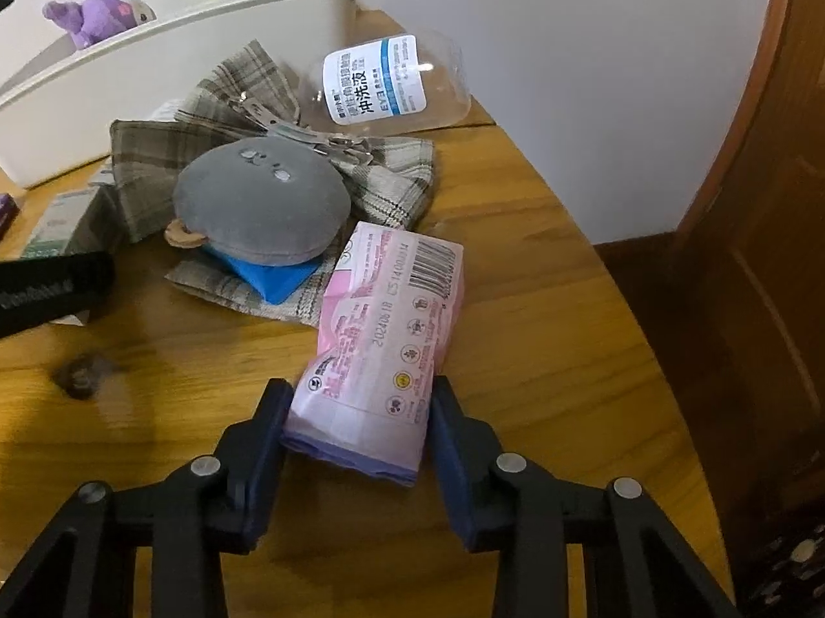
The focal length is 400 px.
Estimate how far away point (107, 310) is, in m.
0.161
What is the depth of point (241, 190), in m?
0.144
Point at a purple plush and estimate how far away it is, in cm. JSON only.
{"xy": [104, 14], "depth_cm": 23.3}
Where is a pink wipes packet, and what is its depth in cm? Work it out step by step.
Position in the image: (391, 303)
Edge pixels: (318, 334), (437, 365)
Apparent size = √((437 − 318)² + (365 − 334)²) = 123 px
Real size ≈ 3.8 cm
Depth = focal length × real size ÷ apparent size = 400 × 3.8 ÷ 123 = 12.4 cm
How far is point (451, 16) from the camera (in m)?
0.462
